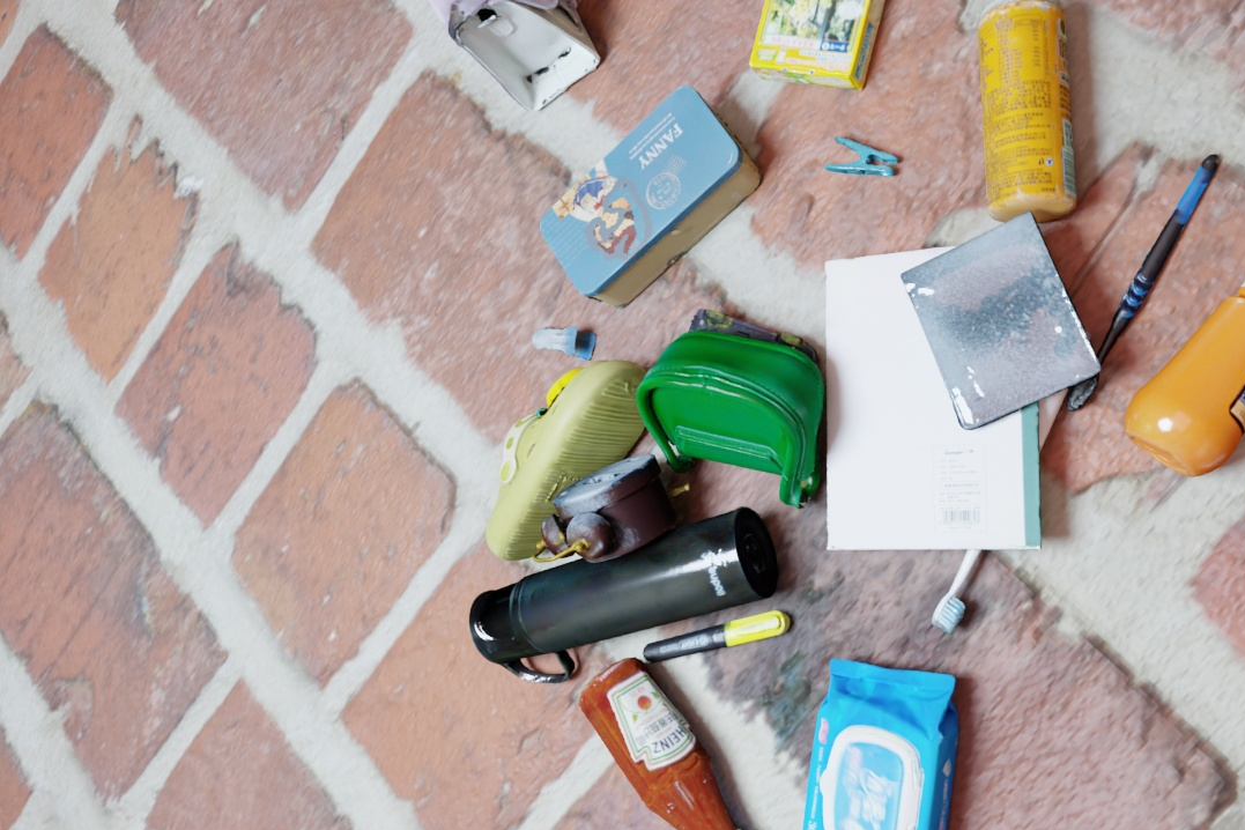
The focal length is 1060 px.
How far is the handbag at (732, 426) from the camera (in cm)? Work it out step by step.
Edge pixels: (637, 408), (825, 408)
Actual span across the line of sight ≈ 13.4 cm
Span in the image = 825 − 637 = 188 px
Depth = focal length × actual span ÷ span in the image = 1060 × 13.4 ÷ 188 = 75.6 cm
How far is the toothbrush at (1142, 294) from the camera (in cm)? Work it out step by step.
Edge pixels: (1216, 155), (1070, 411)
Actual span across the line of sight ≈ 19.3 cm
Span in the image = √((1216 − 1070)² + (411 − 155)²) = 295 px
Depth = focal length × actual span ÷ span in the image = 1060 × 19.3 ÷ 295 = 69.3 cm
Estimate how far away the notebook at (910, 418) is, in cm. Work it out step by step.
Edge pixels: (935, 247), (935, 549)
Actual span across the line of sight ≈ 20.7 cm
Span in the image = 549 − 247 = 302 px
Depth = focal length × actual span ÷ span in the image = 1060 × 20.7 ÷ 302 = 72.7 cm
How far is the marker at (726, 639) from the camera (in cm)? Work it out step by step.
Edge pixels: (643, 654), (792, 619)
Actual span across the line of sight ≈ 11.5 cm
Span in the image = √((792 − 643)² + (654 − 619)²) = 153 px
Depth = focal length × actual span ÷ span in the image = 1060 × 11.5 ÷ 153 = 79.7 cm
